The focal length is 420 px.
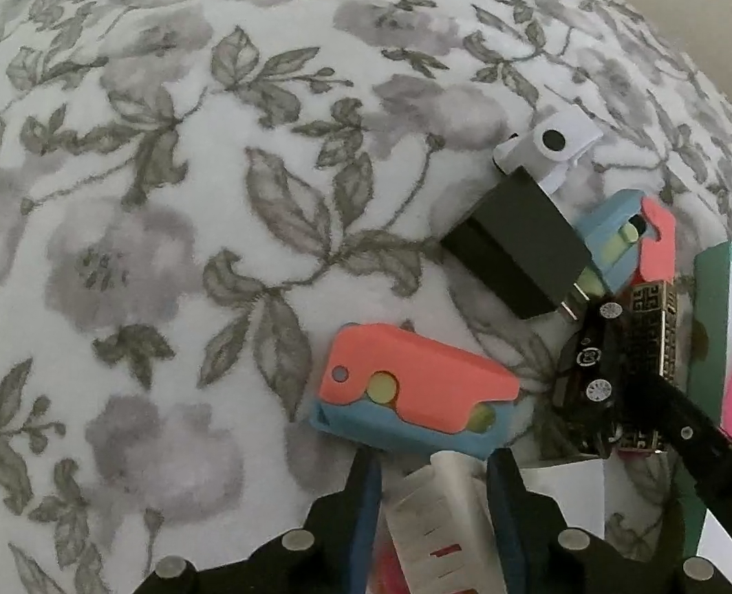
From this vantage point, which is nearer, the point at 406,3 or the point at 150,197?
the point at 150,197

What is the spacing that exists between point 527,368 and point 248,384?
114 millimetres

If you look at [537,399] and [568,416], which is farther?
[537,399]

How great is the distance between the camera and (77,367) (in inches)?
5.31

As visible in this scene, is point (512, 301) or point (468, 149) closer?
point (512, 301)

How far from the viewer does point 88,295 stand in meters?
0.14

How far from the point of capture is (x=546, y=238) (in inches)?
6.16

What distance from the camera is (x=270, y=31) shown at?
194mm

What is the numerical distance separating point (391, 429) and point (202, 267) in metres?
0.09

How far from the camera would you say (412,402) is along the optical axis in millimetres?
136

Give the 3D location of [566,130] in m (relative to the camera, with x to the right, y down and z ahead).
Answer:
(0.078, -0.071, 0.150)

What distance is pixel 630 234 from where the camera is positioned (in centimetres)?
18.2

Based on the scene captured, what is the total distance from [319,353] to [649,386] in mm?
134

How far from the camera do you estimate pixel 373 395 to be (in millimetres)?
137

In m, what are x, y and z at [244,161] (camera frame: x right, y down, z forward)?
(-0.053, -0.058, 0.170)

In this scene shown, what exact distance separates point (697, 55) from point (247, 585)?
577 mm

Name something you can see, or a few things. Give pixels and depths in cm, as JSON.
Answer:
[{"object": "pink toy", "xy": [393, 582], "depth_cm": 11.8}, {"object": "white block", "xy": [449, 548], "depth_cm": 9.0}]

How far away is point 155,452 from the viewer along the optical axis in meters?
0.13
